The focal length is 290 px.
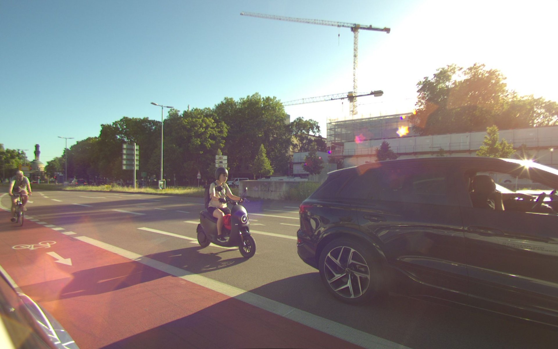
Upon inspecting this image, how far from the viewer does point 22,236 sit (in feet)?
25.5

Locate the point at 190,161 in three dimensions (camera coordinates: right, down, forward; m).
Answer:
(-20.08, -2.70, 69.37)

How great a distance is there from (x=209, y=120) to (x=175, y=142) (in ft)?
29.1

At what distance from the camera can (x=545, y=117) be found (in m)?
50.6

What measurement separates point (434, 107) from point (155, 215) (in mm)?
54633

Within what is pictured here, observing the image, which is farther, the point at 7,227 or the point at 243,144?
the point at 243,144

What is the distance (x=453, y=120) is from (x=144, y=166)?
6368 cm

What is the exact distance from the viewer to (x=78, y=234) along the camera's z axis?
26.1ft

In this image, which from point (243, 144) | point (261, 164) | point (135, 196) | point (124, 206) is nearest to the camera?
point (124, 206)

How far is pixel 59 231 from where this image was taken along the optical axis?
839 cm

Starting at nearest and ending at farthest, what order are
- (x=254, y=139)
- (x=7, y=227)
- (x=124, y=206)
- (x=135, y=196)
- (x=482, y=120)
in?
(x=7, y=227) < (x=124, y=206) < (x=135, y=196) < (x=482, y=120) < (x=254, y=139)

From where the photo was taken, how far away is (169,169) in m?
67.9

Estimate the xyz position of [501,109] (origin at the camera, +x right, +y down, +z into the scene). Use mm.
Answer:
(39580, -10885, 50568)

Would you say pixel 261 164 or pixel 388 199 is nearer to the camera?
pixel 388 199

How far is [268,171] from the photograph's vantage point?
40.4 m

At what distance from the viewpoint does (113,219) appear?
35.6 ft

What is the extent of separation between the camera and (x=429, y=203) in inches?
116

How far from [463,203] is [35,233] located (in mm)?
10300

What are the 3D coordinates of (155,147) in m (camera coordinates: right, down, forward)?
(-31.38, -6.51, 76.02)

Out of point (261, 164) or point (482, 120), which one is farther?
point (482, 120)

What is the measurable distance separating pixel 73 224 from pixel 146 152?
230 feet

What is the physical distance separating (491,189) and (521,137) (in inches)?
1835

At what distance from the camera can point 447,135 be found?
4377 cm
